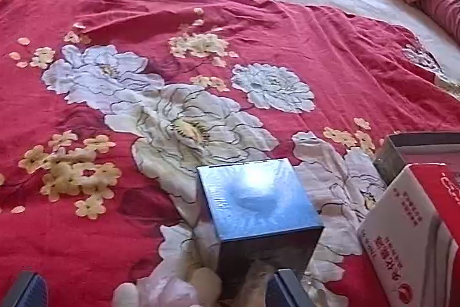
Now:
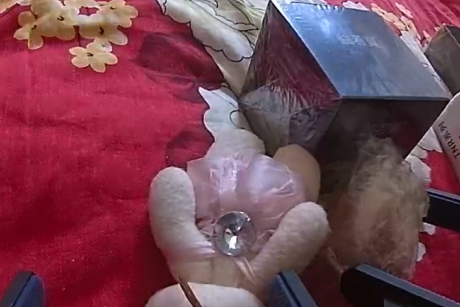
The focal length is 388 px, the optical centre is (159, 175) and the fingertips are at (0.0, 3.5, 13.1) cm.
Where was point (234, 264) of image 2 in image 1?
out of view
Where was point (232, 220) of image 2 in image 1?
out of view
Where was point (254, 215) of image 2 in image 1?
out of view
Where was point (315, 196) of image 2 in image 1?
[211, 300]
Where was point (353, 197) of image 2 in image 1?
[242, 300]
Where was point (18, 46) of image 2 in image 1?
[43, 199]
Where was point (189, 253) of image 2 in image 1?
out of view
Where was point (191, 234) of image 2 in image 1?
out of view
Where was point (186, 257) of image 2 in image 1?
out of view
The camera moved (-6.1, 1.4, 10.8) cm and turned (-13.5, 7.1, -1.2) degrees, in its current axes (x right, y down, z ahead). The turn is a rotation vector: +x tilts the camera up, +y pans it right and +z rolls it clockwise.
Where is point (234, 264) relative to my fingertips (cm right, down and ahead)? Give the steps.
In image 1: out of view, so can't triangulate
Depth ~ 13.0 cm
Right of the camera = (x - centre x) * depth / focal length = (234 - 159) * 13.0 / 388 = 2.5 cm
Down from the camera = (y - centre y) * depth / focal length = (264 - 175) * 13.0 / 388 = 3.0 cm
Offset = (right, down, depth) - fingertips = (2.5, 3.0, 13.0) - (0.0, 3.5, 13.1) = (2.5, -0.5, -0.1) cm
Between the fingers? maybe
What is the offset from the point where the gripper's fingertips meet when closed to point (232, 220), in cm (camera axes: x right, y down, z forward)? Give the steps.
In image 1: out of view, so can't triangulate
Depth ~ 13.6 cm
Right of the camera = (x - centre x) * depth / focal length = (232 - 159) * 13.6 / 388 = 2.6 cm
Down from the camera = (y - centre y) * depth / focal length = (220 - 175) * 13.6 / 388 = 1.6 cm
Offset = (right, down, depth) - fingertips = (2.6, 1.6, 13.6) - (0.0, 3.5, 13.1) = (2.6, -1.9, 0.5) cm
Between the fingers? maybe
